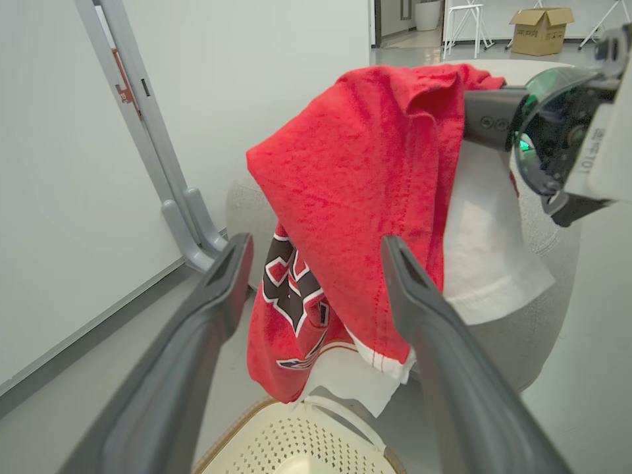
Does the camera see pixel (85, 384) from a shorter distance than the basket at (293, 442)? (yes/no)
no

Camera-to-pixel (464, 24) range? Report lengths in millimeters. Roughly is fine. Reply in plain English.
About 3278 millimeters from the camera.

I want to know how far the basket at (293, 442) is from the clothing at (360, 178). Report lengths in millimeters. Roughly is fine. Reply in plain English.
Looks like 467 millimeters.

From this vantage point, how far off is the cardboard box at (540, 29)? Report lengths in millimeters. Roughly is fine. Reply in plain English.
About 2360 millimeters.

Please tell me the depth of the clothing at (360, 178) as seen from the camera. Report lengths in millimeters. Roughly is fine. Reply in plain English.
The depth is 149 millimeters.

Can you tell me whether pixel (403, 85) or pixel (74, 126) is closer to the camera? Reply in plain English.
That's pixel (403, 85).

